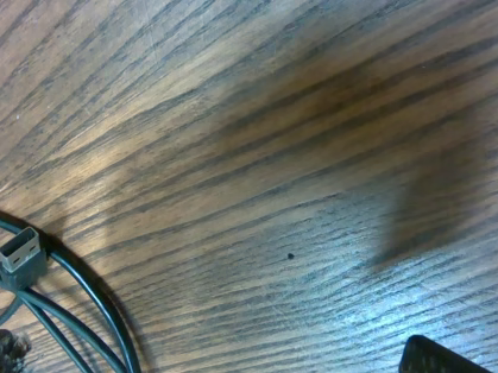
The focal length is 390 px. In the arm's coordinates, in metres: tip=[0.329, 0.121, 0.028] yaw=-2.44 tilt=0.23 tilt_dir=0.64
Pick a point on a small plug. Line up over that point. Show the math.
Small plug: pixel (21, 253)
Where the gripper would land: (241, 274)
Offset right in the picture ≈ -0.072 m
Offset up in the picture ≈ 0.006 m
Picture right, in the arm's axes = (cos(yaw), sin(yaw)) = (cos(-2.44), sin(-2.44)) = (-0.764, -0.645)
Picture up, in the arm's axes = (-sin(yaw), cos(yaw)) = (0.645, -0.764)
Move = offset right * picture right + offset up * picture up = -0.072 * (-0.764, -0.645) + 0.006 * (0.645, -0.764) = (0.059, 0.042) m
Target = tip + move = (0.329, 0.121) + (0.059, 0.042) = (0.388, 0.163) m
Distance to move = sqrt(0.059^2 + 0.042^2) = 0.072 m
Lined up to begin with (within 0.02 m)? 0.072 >= 0.02, so no
